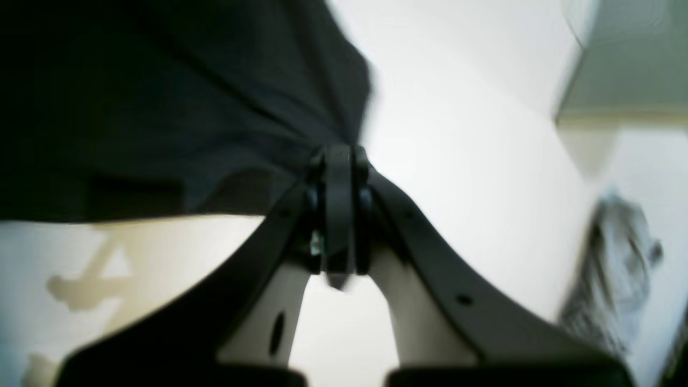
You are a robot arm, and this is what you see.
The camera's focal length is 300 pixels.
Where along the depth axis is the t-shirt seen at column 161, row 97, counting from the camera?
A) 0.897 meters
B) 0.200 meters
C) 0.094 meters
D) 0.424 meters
B
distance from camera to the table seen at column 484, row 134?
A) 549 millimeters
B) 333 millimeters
B
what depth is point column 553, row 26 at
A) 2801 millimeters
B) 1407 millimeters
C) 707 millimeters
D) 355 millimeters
D
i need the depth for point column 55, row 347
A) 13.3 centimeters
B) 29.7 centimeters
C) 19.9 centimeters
C
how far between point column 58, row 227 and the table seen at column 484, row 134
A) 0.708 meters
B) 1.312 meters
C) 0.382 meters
C
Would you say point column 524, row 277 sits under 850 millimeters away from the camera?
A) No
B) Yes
B
